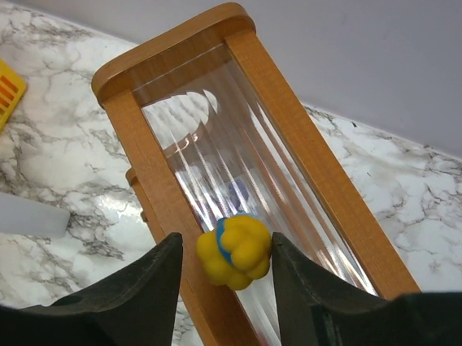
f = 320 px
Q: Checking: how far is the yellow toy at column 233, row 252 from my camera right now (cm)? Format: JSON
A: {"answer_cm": 13.6}
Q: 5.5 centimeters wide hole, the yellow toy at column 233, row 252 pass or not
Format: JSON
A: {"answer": true}
